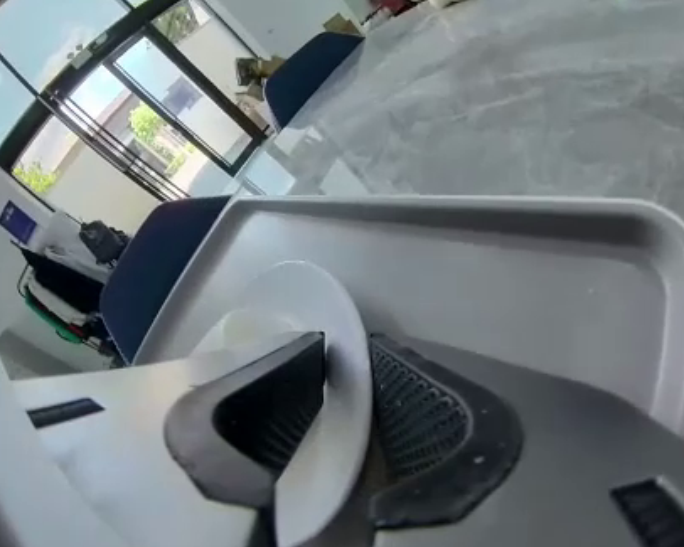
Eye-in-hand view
(1) Which has the lower depth value, the spot at (x=511, y=143) or the spot at (x=208, y=243)? Answer in JSON.
Solution: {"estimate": "spot at (x=511, y=143)"}
(2) So how much further back is the spot at (x=179, y=69) than the spot at (x=336, y=404), then (inches)? A rough figure will do. Answer in JSON.
Solution: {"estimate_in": 86}
(3) depth of the spot at (x=371, y=307)
Give it in inches. A rough figure will do. Answer in JSON.
Solution: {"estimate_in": 5}
(4) Need depth of the spot at (x=545, y=53) from the camera. Give it in inches. A rough figure will do. Answer in JSON.
Solution: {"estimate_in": 5}
(5) please estimate depth for the spot at (x=312, y=339)
Give it in inches. A rough figure will do. Answer in JSON.
Solution: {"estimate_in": 4}
